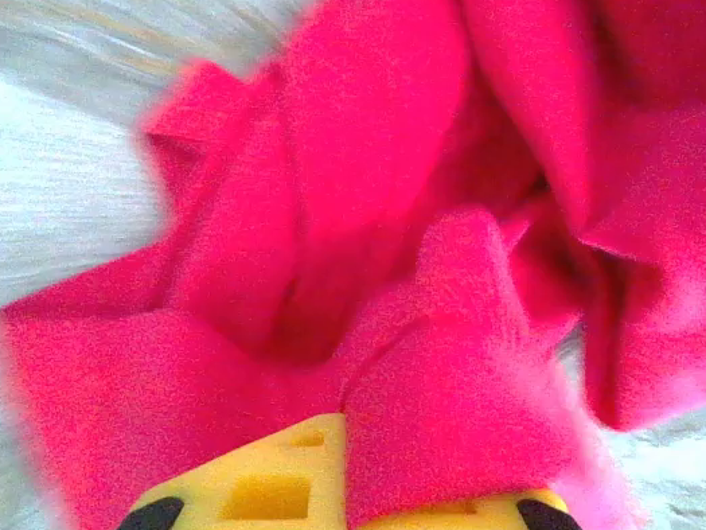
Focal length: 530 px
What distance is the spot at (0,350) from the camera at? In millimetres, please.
130 mm
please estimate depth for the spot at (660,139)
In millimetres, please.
149 mm
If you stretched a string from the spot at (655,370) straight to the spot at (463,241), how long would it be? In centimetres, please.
8 cm
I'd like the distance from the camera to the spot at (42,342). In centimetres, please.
13 cm
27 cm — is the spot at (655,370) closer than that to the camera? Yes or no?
yes
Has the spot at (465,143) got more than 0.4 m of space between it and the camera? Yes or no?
no
